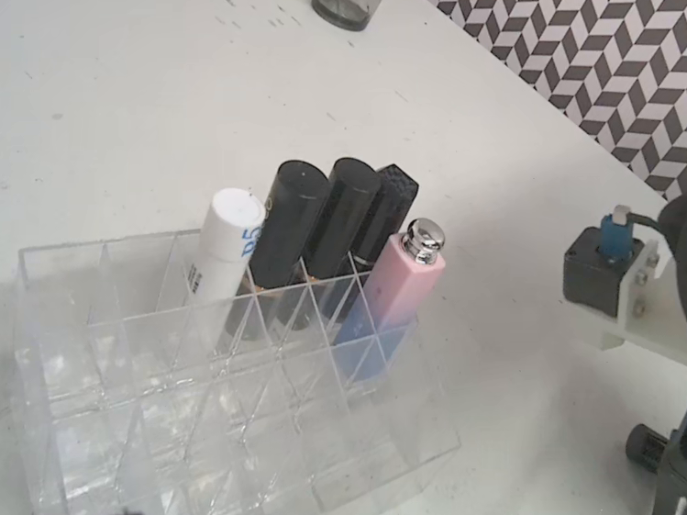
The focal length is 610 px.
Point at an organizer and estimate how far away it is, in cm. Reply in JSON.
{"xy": [251, 419], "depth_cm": 26.8}
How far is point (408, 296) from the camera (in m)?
0.273
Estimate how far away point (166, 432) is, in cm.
24.8
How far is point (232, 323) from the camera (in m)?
0.259
